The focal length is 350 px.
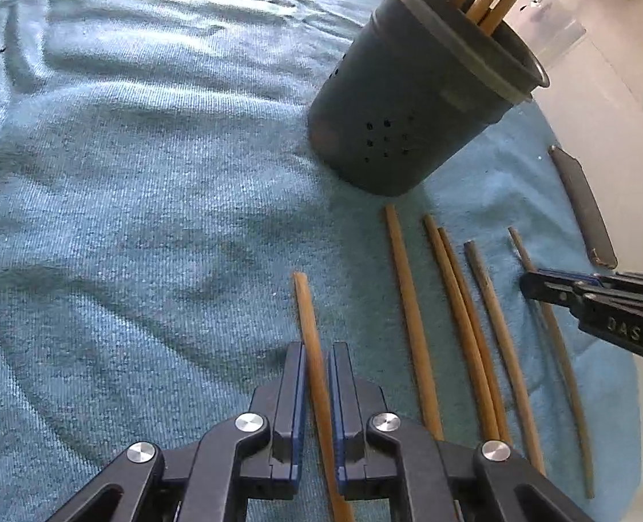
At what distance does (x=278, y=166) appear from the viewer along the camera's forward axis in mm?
159

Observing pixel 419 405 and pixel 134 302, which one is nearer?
pixel 134 302

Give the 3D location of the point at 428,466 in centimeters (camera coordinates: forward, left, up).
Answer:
(6.3, -2.3, -4.3)

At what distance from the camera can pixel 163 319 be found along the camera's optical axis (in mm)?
112

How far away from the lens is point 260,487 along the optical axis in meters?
0.064

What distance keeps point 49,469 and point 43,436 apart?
0.037ft

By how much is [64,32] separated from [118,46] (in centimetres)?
4.3

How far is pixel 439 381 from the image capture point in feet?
0.501

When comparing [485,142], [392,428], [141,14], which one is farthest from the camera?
[485,142]

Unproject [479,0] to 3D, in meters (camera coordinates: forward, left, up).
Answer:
(0.126, -0.078, 0.129)

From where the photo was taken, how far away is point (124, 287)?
109mm

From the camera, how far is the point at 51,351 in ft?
0.290

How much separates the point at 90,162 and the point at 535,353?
268 mm

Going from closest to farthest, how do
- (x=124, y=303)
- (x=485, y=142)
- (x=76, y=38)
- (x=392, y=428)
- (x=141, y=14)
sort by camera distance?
1. (x=392, y=428)
2. (x=124, y=303)
3. (x=76, y=38)
4. (x=141, y=14)
5. (x=485, y=142)

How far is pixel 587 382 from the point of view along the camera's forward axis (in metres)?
0.216

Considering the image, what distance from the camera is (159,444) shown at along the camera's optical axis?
0.094 metres

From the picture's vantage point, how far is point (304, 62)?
0.664ft

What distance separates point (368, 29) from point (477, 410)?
18.7 centimetres

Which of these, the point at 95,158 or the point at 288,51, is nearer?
the point at 95,158

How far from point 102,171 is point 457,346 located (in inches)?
7.17

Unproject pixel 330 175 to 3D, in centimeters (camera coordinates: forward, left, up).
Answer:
(17.0, -0.4, 4.2)

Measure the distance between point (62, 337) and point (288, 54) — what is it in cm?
20.2

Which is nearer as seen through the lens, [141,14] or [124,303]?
[124,303]
